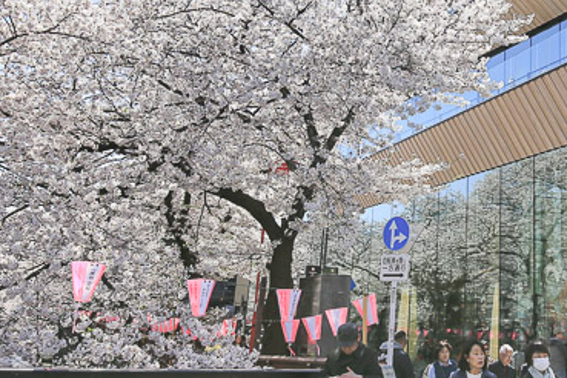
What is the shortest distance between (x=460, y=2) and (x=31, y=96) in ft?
26.1

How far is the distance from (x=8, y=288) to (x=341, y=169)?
511 cm

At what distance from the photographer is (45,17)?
41.3 feet

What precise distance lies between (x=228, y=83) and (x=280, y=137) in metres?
1.57

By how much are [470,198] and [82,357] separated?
42.2 feet

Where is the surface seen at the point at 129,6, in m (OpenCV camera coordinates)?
(-2.70, -3.28, 12.80)

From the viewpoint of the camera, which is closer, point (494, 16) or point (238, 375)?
point (238, 375)

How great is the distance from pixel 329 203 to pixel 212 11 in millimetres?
3945

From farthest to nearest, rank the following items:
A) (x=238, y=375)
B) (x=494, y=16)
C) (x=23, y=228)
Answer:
1. (x=494, y=16)
2. (x=23, y=228)
3. (x=238, y=375)

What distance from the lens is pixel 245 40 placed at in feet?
40.2

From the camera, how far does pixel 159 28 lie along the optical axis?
12286 mm

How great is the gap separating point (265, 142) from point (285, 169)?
824 mm

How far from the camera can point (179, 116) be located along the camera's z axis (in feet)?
38.8

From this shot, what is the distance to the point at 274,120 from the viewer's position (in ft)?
40.0

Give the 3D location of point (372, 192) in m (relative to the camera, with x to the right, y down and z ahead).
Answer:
(1.72, 0.06, 13.42)

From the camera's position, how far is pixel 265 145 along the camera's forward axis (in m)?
12.6

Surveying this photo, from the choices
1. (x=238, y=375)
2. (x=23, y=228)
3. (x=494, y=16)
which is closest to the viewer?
(x=238, y=375)

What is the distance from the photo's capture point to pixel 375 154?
563 inches

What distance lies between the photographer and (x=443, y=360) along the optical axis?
10049mm

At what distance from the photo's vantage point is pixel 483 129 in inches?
779

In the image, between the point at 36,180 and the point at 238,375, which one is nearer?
the point at 238,375

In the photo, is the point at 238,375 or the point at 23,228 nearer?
the point at 238,375

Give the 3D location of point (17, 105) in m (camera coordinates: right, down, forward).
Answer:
(-3.95, -1.34, 11.43)
